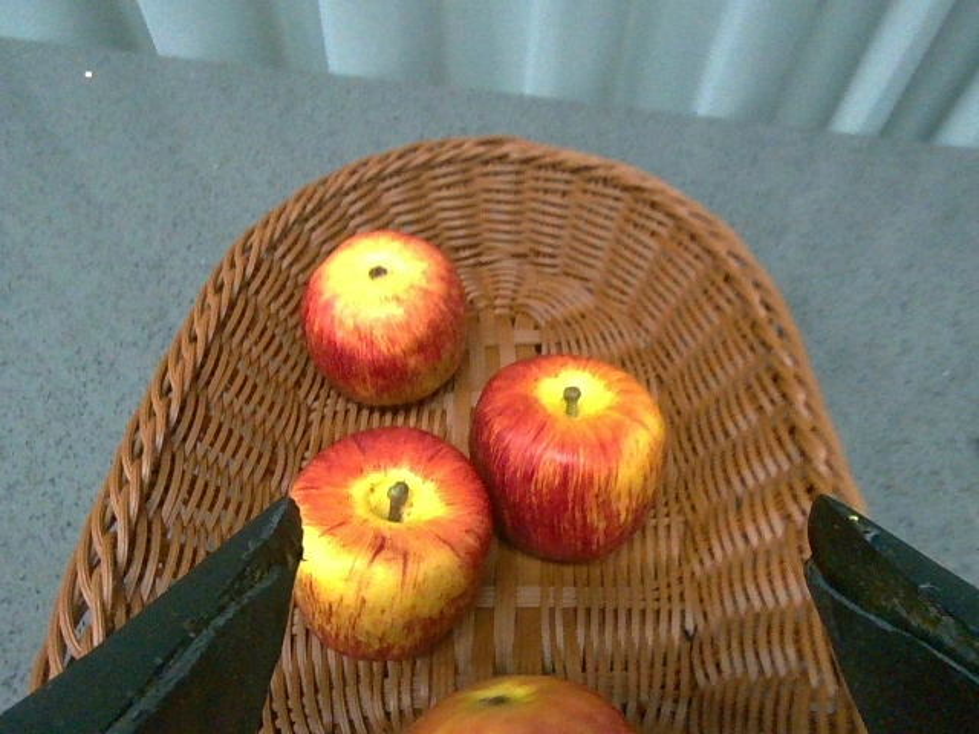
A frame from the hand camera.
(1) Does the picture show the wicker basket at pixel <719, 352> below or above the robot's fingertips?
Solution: above
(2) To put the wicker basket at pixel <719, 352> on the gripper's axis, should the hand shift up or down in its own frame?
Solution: down
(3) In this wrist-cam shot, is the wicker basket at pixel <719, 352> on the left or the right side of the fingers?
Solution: right
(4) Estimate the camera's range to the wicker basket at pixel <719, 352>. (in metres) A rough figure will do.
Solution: ~0.27 meters
